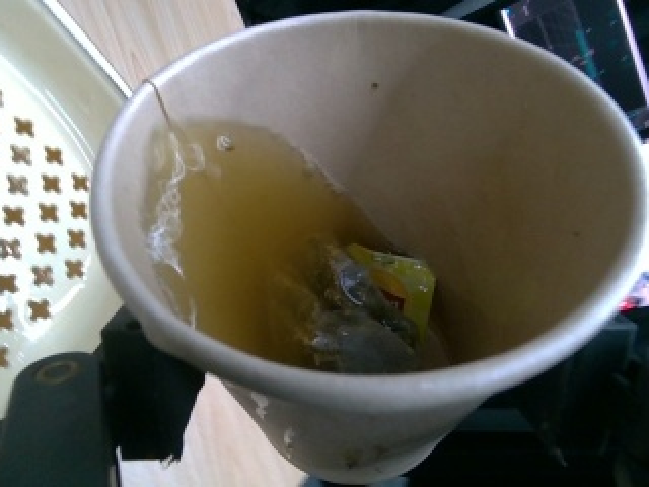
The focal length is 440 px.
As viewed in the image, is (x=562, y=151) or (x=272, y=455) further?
(x=272, y=455)

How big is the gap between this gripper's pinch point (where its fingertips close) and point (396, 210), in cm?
2.5

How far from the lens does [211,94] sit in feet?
0.277

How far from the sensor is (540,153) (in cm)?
8.3

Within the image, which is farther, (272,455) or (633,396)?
(272,455)

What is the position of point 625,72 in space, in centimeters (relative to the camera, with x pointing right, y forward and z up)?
(99.1, 148.2, 56.5)

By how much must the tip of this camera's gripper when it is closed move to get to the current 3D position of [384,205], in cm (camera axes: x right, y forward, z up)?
(1.2, 1.3, 1.7)

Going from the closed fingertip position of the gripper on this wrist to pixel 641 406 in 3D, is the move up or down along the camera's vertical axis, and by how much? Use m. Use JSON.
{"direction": "down", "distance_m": 0.018}

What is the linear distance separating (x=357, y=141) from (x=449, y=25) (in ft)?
0.108

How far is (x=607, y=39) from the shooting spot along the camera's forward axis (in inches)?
58.32

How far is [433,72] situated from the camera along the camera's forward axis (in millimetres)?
92

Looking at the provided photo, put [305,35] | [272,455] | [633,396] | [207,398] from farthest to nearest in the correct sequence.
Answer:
[272,455], [207,398], [305,35], [633,396]

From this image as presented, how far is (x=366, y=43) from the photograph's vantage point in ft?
0.300

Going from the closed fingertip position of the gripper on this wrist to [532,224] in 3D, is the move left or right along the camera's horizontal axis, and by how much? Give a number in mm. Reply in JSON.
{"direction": "right", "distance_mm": 35}

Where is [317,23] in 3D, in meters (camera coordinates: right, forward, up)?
(-0.002, 0.088, 0.044)

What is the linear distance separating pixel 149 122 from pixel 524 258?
7.5 cm

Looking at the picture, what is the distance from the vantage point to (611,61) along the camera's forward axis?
58.68 inches

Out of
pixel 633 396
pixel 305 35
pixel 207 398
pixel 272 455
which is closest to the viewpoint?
pixel 633 396

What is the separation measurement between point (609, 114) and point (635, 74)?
1788 millimetres

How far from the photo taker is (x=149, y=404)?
7.0 cm

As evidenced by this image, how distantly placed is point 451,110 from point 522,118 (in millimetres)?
15

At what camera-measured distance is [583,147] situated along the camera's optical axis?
7.4cm

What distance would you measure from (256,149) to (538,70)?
5.6 cm

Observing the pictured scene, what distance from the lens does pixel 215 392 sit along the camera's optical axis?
12.37 inches

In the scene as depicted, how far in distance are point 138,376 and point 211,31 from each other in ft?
1.429

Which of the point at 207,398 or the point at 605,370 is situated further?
the point at 207,398

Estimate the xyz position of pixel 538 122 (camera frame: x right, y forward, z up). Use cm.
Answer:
(3.9, 8.2, 2.2)
